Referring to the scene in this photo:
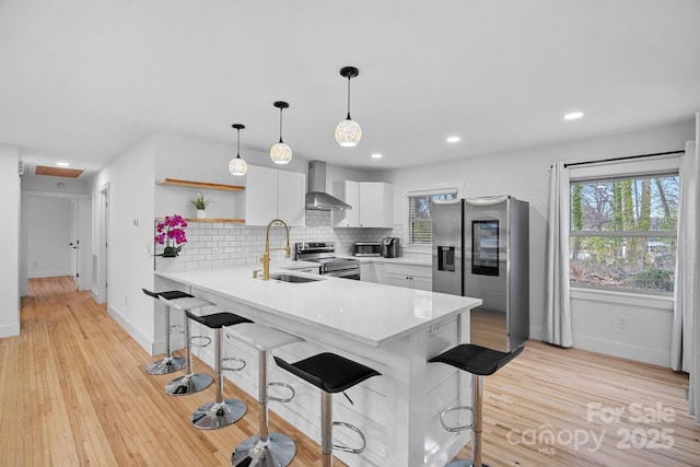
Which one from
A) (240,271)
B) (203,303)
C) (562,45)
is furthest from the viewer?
(240,271)

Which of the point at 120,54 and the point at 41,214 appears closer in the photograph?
the point at 120,54

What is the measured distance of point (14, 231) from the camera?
4305mm

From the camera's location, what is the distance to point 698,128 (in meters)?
2.46

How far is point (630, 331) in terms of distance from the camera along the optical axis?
3.57 metres

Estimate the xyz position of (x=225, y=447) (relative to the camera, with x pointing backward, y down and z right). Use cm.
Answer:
(-211, 131, -76)

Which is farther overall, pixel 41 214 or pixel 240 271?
pixel 41 214

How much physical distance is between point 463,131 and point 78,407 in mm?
4127

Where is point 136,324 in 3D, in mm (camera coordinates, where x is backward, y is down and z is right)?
(-4168, 1093, -2576)

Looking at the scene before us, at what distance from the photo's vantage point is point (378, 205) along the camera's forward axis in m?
5.59

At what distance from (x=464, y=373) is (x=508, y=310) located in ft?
6.10

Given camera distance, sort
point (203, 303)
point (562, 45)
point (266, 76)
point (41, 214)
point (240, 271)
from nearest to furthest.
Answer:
point (562, 45) → point (266, 76) → point (203, 303) → point (240, 271) → point (41, 214)

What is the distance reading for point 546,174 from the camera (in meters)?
4.11

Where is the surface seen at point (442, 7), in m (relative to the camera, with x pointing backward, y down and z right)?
(-1.60, -1.05, 0.43)

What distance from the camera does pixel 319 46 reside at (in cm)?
194

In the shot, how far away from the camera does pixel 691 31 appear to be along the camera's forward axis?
180cm

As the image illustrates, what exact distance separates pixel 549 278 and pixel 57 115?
17.2 feet

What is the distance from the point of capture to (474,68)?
7.23ft

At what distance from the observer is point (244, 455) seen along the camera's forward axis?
79.0 inches

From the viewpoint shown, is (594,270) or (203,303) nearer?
(203,303)

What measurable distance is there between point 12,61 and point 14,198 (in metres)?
3.08

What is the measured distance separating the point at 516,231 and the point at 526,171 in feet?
3.16

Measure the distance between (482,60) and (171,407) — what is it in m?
3.22
